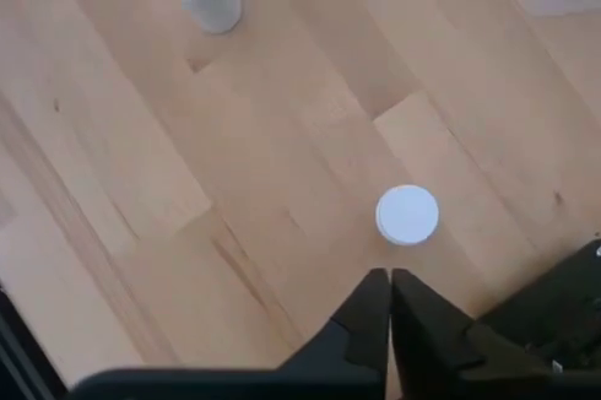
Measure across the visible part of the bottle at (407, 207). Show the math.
Real span ≈ 3.6 cm
Endpoints: (407, 184), (407, 244)
Apparent span = 244 − 184 = 60 px
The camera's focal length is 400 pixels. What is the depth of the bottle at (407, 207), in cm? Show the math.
Depth = focal length × real span ÷ apparent span = 400 × 3.6 ÷ 60 = 24.0 cm
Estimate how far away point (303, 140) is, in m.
0.303
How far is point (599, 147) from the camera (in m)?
0.300
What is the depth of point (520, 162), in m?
0.302
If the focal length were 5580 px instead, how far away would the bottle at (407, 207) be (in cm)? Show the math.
Depth = focal length × real span ÷ apparent span = 5580 × 3.6 ÷ 60 = 334.8 cm
